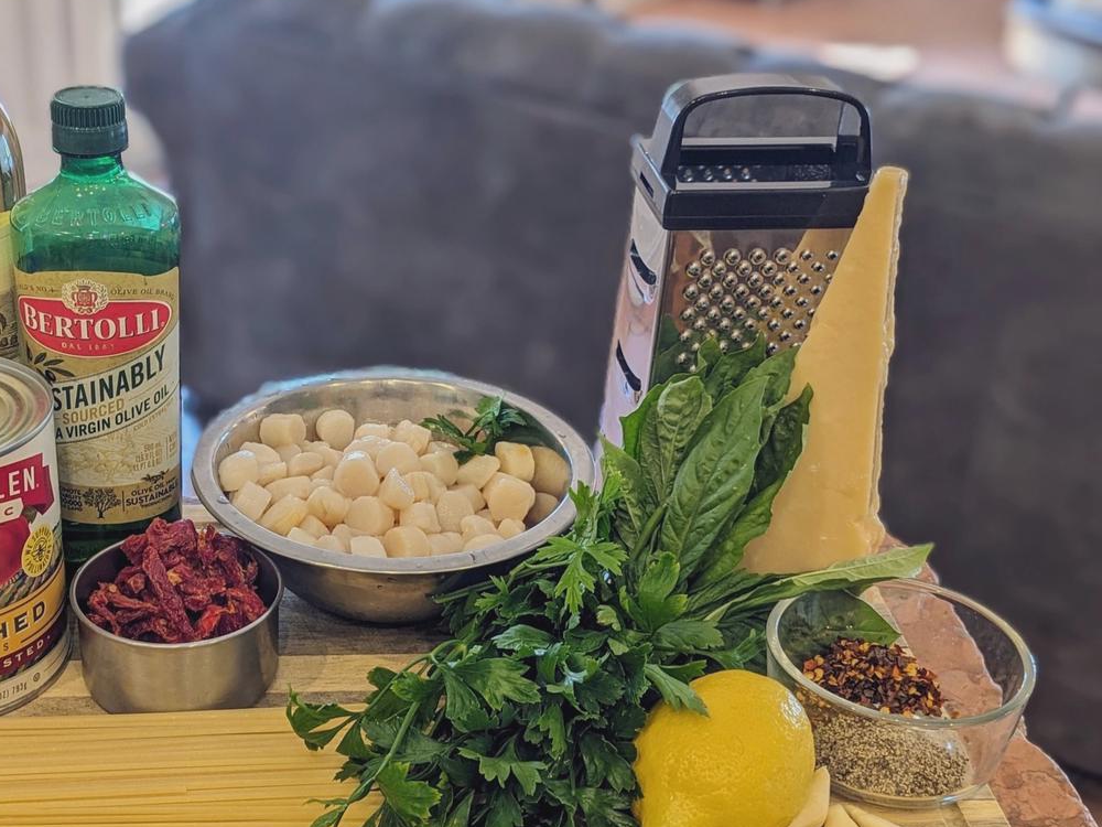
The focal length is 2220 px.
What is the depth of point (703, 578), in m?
0.93
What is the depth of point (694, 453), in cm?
92.6
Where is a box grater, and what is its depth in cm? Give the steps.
Location: (733, 224)
Opposite edges: (606, 433), (820, 77)
Span in pixels = sqrt((820 - 606)**2 + (433 - 77)**2) = 415 px
Actual span ~ 18.2 cm
Distance = focal length * actual span / span in pixels = 2220 * 18.2 / 415 = 97.4 cm
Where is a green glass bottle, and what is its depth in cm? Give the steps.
Location: (104, 323)
Opposite edges: (83, 86), (120, 535)
Span in pixels = sqrt((120 - 83)**2 + (535 - 86)**2) = 451 px
Actual span ~ 18.9 cm
Distance = focal length * actual span / span in pixels = 2220 * 18.9 / 451 = 93.0 cm
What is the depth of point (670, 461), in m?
0.93
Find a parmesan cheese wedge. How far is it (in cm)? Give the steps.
Location: (843, 403)
Opposite edges: (809, 569), (888, 168)
Span in pixels = sqrt((888 - 809)**2 + (569 - 168)**2) = 409 px
Actual span ~ 17.4 cm
Distance = focal length * actual span / span in pixels = 2220 * 17.4 / 409 = 94.4 cm
